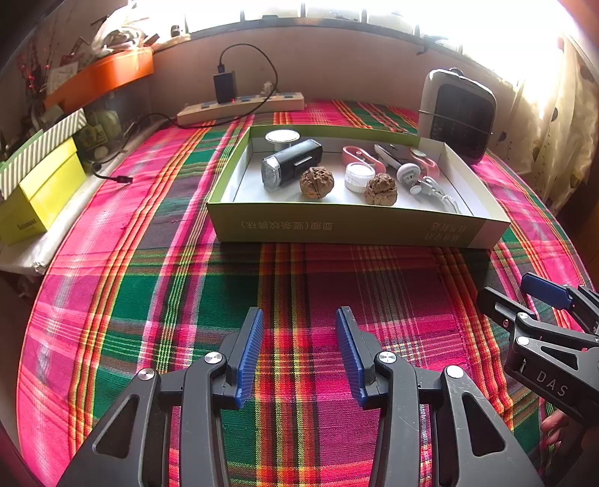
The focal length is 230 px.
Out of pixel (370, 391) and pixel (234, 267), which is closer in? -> pixel (370, 391)
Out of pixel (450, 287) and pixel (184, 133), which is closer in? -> pixel (450, 287)
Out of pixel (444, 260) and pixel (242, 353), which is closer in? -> pixel (242, 353)
